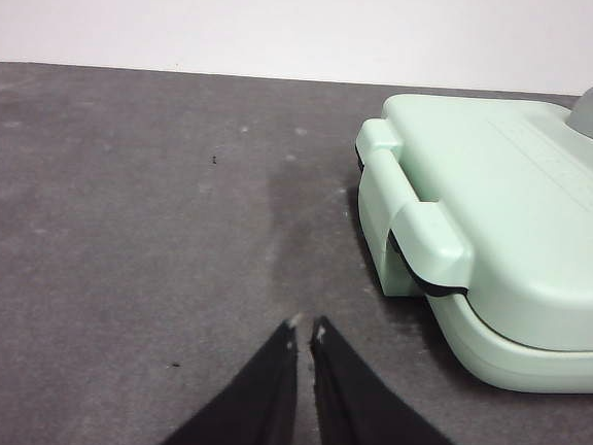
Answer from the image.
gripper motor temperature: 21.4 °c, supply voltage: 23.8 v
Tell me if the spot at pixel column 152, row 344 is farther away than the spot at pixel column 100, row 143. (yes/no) no
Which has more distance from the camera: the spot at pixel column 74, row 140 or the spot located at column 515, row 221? spot at pixel column 74, row 140
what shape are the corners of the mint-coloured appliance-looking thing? rounded
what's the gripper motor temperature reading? 21.4 °c
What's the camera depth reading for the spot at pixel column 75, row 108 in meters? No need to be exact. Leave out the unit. 0.53
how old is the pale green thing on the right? can't tell from a photo
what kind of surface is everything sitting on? it's a dark grey, slightly speckled flat surface.
